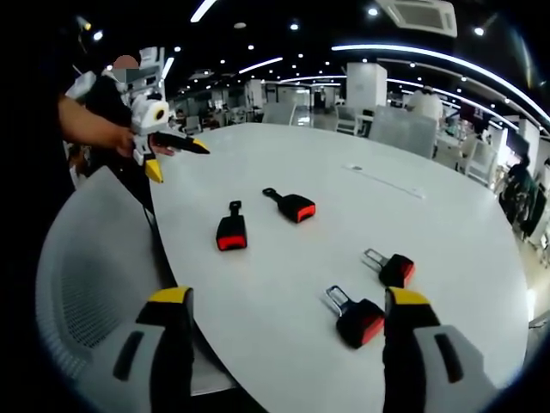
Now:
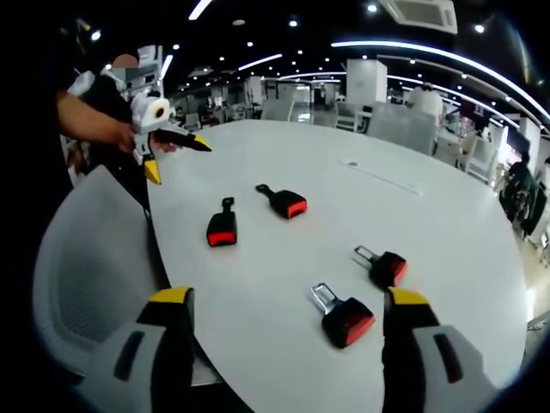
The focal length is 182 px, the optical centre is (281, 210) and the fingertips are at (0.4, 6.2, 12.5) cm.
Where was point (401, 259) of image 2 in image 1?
[409, 261]
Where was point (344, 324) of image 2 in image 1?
[359, 325]
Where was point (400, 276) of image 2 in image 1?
[408, 278]
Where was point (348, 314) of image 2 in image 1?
[363, 315]
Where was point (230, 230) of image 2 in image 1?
[240, 234]
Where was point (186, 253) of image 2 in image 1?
[195, 256]
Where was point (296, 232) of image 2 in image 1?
[305, 236]
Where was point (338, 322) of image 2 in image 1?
[352, 323]
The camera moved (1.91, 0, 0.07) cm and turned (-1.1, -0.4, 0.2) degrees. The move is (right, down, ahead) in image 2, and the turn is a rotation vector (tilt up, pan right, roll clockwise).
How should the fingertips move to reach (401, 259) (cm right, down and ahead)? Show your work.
Same point in image 1: (409, 261)
Lens distortion: too large to triangulate
Depth by eye ~ 21.2 cm
Right of the camera ~ 17.3 cm
Down from the camera ~ 7.0 cm
From the fingertips = (right, down, depth) - fingertips = (17.3, 7.0, 21.2) - (0.4, 6.2, 12.5) = (16.9, 0.8, 8.7) cm
Between the fingers? no
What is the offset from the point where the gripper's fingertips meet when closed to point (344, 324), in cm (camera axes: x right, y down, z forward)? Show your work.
Same point in image 1: (359, 325)
Lens distortion: too large to triangulate
Depth by eye ~ 15.6 cm
Right of the camera ~ 6.7 cm
Down from the camera ~ 12.0 cm
From the fingertips = (right, down, depth) - fingertips = (6.7, 12.0, 15.6) - (0.4, 6.2, 12.5) = (6.3, 5.8, 3.1) cm
Between the fingers? no
